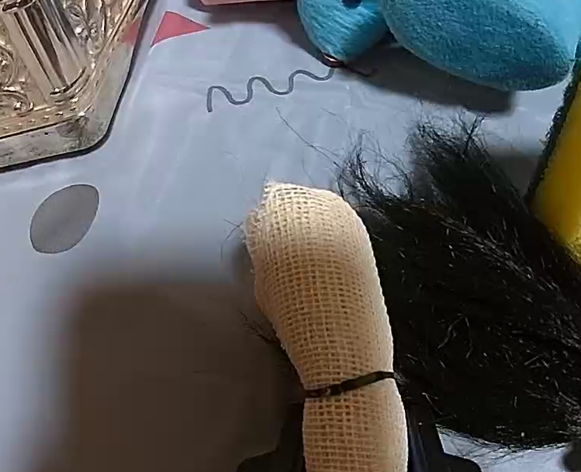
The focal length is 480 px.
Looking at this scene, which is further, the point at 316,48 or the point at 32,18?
the point at 316,48

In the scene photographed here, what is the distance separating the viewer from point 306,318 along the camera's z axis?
9.4cm

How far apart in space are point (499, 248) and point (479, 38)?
69mm

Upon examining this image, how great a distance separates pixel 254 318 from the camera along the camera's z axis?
13.5 centimetres

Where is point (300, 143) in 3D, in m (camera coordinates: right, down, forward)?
(0.003, -0.032, 0.165)

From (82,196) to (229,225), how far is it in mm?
60

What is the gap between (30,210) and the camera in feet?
0.540

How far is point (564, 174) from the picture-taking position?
103 mm

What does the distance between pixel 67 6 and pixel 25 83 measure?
0.028 m

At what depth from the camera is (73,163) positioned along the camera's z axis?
0.172 meters

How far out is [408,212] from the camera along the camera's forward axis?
0.127m

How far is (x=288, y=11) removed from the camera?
205 mm

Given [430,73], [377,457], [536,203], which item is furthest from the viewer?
[430,73]

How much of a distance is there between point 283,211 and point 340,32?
4.06 inches

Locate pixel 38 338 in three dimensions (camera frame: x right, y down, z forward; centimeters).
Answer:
(-8.4, 3.1, 13.9)

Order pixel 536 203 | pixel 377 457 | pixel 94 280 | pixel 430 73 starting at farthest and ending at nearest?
pixel 430 73 → pixel 94 280 → pixel 536 203 → pixel 377 457

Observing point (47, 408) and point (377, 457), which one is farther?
point (47, 408)

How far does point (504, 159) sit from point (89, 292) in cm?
14.8

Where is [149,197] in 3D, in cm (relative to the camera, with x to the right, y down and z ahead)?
(-4.9, -1.4, 16.0)

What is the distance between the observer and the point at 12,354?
13.7 centimetres

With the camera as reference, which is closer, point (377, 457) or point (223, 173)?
point (377, 457)

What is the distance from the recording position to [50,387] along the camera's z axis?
131 millimetres

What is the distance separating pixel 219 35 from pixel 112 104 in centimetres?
5.9
